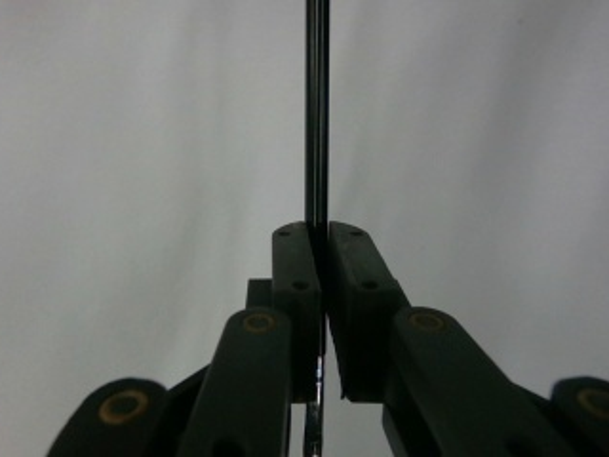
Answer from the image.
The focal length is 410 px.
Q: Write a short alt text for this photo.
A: A black two-fingered gripper holding a slim, dark rod against a pale grey background.
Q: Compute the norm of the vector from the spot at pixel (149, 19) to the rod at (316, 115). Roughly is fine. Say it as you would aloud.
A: Eleven centimetres.
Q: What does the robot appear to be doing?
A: It seems to be gripping a thin, dark rod between its two fingers.
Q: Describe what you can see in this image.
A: A black robotic gripper reaches up from the bottom of the view, with its two fingers closed around a thin, dark, shiny rod. The rod runs upright through the middle and out of the top of the picture. Behind it is a plain, pale grey backdrop with faint, soft shading.
